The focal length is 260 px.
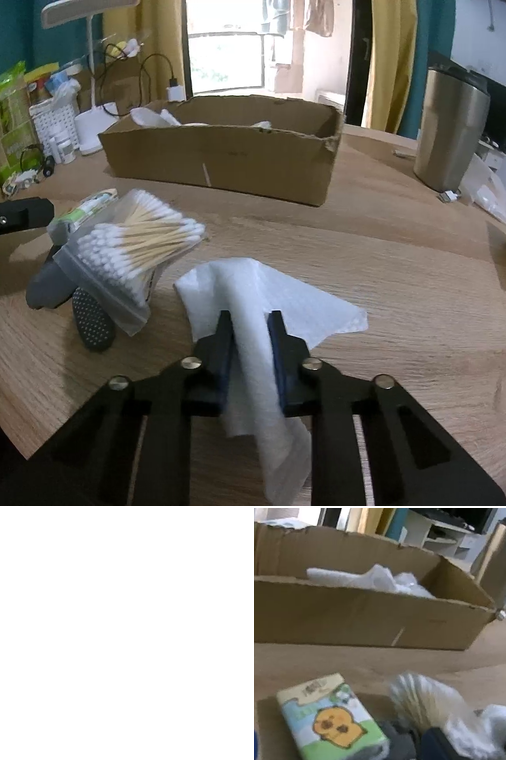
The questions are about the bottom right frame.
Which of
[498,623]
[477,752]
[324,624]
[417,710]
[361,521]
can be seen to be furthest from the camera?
[361,521]

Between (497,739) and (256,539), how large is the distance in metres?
0.311

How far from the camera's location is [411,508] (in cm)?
124.2

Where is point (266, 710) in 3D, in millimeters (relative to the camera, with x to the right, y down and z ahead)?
(-76, 52, 159)

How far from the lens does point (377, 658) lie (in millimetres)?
243

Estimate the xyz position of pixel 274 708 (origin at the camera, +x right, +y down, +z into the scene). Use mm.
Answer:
(-72, 51, 163)

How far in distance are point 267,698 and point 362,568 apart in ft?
0.680

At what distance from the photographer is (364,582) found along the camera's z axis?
19.7cm

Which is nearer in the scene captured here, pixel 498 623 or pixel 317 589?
pixel 317 589

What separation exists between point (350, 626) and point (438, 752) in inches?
5.68

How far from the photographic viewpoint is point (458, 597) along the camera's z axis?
0.330 metres

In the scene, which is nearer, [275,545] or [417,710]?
[417,710]

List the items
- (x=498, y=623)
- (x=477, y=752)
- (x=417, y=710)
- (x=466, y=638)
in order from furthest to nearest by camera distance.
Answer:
(x=498, y=623) → (x=466, y=638) → (x=417, y=710) → (x=477, y=752)

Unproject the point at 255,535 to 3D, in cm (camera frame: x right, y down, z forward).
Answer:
(-12.8, -11.0, 24.4)

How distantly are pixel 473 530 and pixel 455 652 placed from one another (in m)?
1.663

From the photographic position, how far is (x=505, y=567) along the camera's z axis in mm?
401

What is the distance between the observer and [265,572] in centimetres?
27.4

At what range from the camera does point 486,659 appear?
0.314 metres

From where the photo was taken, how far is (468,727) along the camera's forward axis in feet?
0.526

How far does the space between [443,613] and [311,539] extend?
0.534 feet

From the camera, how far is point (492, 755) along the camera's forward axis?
0.518ft

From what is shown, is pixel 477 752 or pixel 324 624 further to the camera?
pixel 324 624

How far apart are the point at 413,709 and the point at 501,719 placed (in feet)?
0.304
